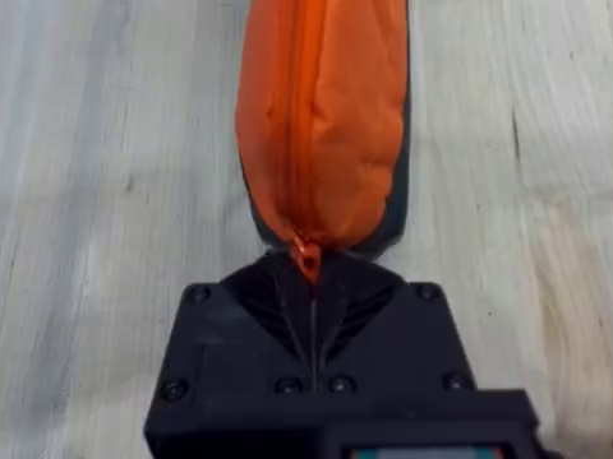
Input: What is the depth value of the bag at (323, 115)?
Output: It's 17.7 cm away.
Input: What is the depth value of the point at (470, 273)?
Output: It's 22.5 cm away.
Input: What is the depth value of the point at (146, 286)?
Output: It's 24.4 cm away.
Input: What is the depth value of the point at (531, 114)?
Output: It's 24.4 cm away.
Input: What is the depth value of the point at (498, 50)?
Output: It's 25.7 cm away.
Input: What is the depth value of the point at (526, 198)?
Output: It's 23.2 cm away.
